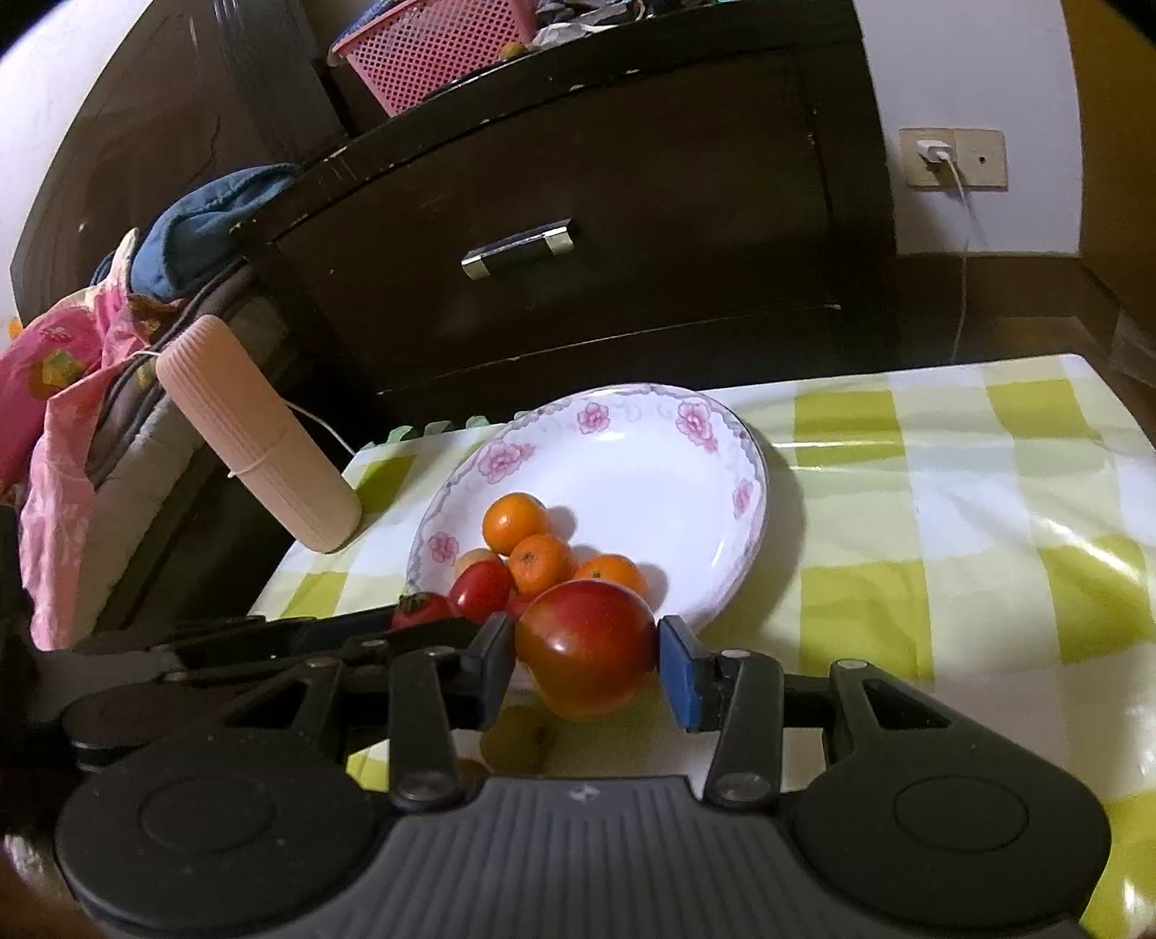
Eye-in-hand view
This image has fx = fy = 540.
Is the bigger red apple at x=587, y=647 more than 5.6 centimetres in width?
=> no
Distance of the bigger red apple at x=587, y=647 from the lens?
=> 12.8 centimetres
